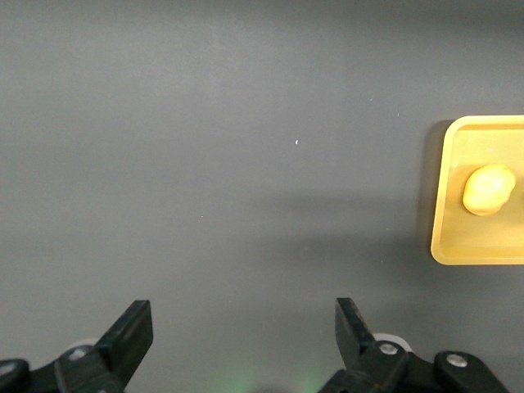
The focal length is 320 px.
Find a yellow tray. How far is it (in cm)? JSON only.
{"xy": [477, 141], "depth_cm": 54.3}
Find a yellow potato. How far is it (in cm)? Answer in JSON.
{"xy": [490, 186], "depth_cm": 51.7}
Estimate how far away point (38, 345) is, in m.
0.67
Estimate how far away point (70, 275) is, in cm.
62.7
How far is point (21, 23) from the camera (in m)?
0.51
